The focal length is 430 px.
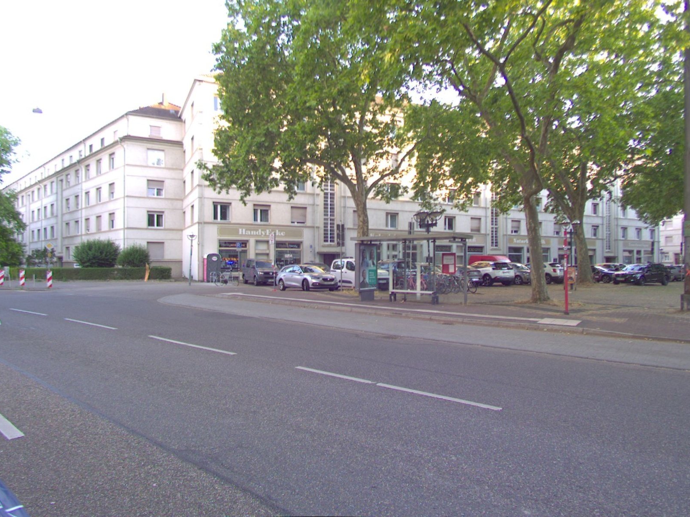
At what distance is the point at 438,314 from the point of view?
13.4 meters

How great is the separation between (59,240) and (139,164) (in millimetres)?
23978

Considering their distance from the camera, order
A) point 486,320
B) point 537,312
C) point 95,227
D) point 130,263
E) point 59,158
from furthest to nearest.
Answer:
1. point 59,158
2. point 95,227
3. point 130,263
4. point 537,312
5. point 486,320

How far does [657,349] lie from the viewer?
8.60 m

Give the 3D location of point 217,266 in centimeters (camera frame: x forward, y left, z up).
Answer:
(3446, 1044, -67)

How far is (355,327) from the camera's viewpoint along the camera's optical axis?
457 inches

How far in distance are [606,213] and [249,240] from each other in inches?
2003

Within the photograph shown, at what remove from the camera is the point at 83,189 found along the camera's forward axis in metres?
48.4

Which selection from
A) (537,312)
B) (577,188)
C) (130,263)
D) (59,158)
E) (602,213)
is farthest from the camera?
(602,213)

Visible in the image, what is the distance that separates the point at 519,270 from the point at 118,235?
36180mm

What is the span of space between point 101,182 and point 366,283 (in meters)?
39.4

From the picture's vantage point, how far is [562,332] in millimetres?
10889

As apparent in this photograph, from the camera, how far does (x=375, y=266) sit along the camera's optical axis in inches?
693

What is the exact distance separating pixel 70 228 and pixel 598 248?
6928 cm

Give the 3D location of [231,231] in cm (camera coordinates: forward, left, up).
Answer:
(3629, 975, 223)

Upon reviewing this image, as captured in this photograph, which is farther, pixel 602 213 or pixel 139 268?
pixel 602 213

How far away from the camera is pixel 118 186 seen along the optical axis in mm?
41624

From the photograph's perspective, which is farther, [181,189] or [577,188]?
[181,189]

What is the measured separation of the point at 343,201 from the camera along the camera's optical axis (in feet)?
136

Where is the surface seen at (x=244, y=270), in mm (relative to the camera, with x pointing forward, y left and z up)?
(33634, 7984, -944)

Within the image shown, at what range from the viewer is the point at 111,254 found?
120 feet

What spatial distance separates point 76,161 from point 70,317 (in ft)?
158

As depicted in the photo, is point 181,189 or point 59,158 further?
point 59,158
